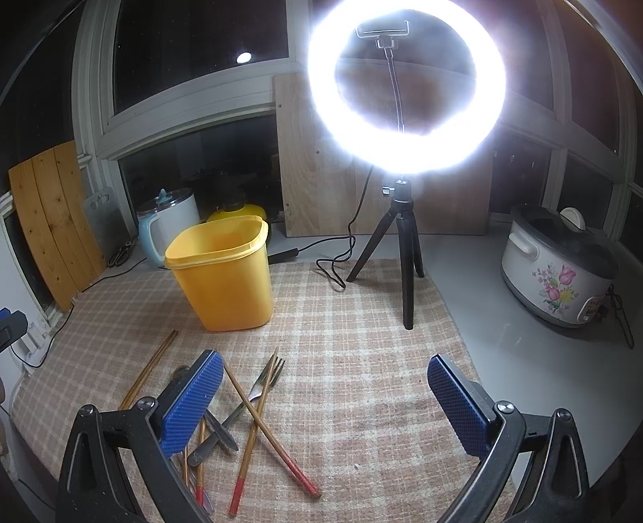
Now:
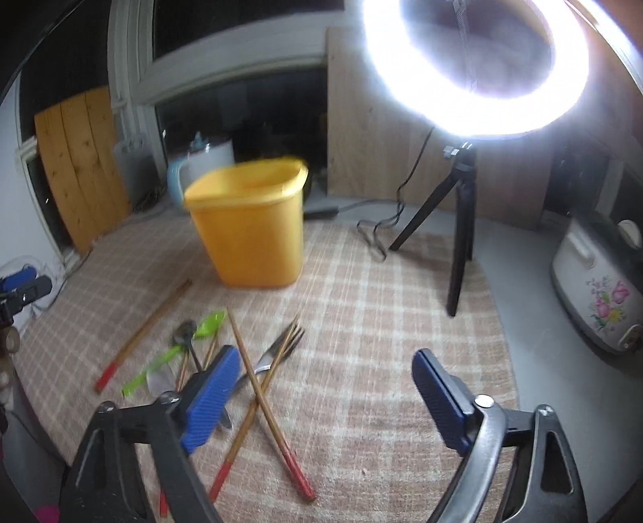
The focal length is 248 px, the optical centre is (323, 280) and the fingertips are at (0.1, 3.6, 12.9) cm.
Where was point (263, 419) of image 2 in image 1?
[263, 437]
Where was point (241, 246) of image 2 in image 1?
[219, 296]
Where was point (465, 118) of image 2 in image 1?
[396, 159]
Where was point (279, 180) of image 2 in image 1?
[246, 235]
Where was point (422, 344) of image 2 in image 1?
[387, 356]
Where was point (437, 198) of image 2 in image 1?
[383, 230]
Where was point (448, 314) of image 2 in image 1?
[406, 327]
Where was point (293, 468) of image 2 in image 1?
[297, 473]
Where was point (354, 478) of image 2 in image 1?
[349, 473]
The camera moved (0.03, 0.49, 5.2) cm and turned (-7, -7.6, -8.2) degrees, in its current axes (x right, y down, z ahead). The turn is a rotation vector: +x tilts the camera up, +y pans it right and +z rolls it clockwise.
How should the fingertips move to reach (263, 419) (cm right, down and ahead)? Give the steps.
Same point in image 1: (263, 437)
Lens distortion: too large to triangulate
Depth by eye: about 20.3 cm
Right of the camera: about -5.7 cm
Down from the camera: about 13.1 cm
Offset = (right, down, depth) - fingertips = (-5.7, 13.1, 20.3) - (0.1, 3.6, 12.9) = (-5.8, 9.5, 7.4) cm
If I closed now, would that point be between the fingertips? no
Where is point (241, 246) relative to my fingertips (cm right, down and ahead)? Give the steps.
Same point in image 1: (219, 296)
Lens distortion: too large to triangulate
Depth by eye: about 27.7 cm
Right of the camera: about -9.6 cm
Down from the camera: about -4.0 cm
Offset = (right, down, depth) - fingertips = (-9.6, -4.0, 27.7) - (0.1, 3.6, 12.9) = (-9.7, -7.6, 14.8) cm
If I closed now, would that point be between the fingertips? no
